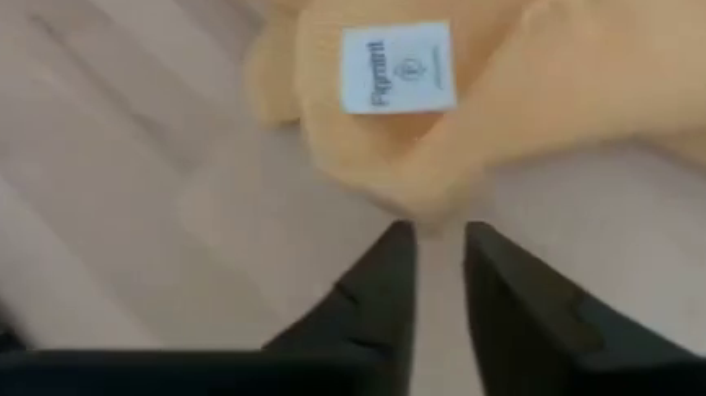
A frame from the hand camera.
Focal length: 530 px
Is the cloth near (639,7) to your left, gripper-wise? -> No.
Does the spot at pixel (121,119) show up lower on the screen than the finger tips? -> No.
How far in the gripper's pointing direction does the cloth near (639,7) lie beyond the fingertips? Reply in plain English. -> Along the tool axis, the cloth near (639,7) sits beyond the tool tip by 2.9 in.
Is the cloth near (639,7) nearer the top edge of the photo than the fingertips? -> Yes.
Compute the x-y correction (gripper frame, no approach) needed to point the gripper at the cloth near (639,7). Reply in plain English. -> In gripper coordinates, pointing the fingers straight at the cloth near (639,7) calls for a shift of 2.6 in to the right and 1.6 in up.
